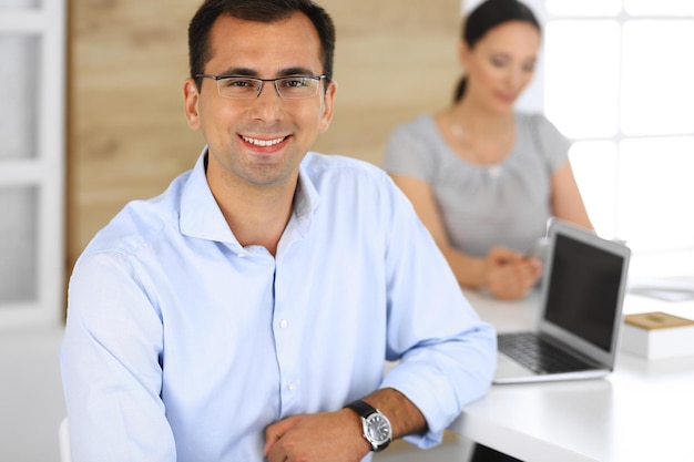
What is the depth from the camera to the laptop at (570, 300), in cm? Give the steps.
Edge pixels: (559, 220), (559, 381)
Physical size across the view ≈ 20.2 cm
Apparent size = 381 - 220 = 161 px
Focal length ≈ 1840 px
Depth = focal length × physical size / apparent size = 1840 × 20.2 / 161 = 230.9 cm
